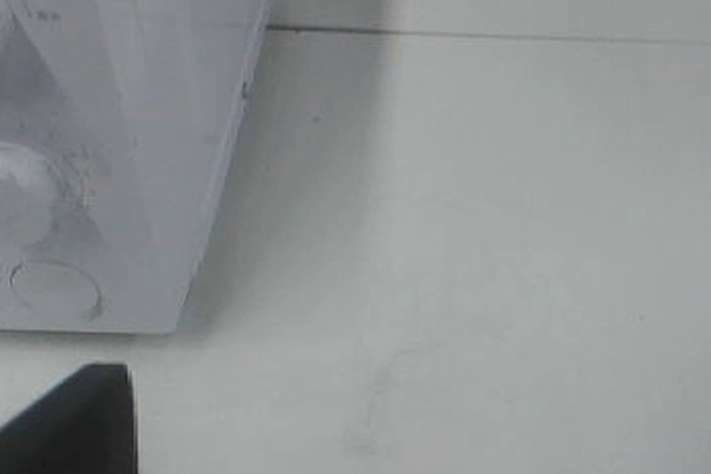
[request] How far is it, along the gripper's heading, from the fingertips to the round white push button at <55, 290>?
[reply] 276 mm
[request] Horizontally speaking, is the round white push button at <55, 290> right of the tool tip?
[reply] no
